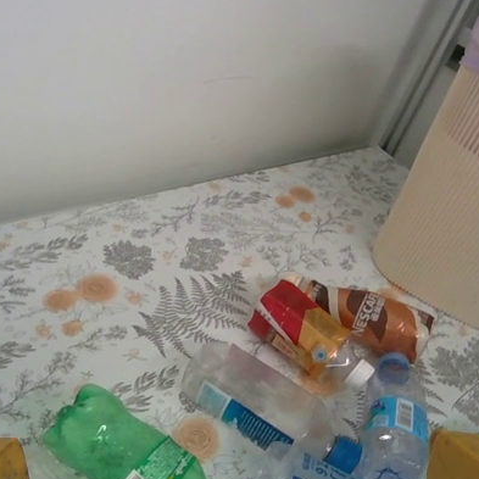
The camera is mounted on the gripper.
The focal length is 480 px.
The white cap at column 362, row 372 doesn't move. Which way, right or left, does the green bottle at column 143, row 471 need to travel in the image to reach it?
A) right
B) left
A)
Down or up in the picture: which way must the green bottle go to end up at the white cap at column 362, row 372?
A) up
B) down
A)
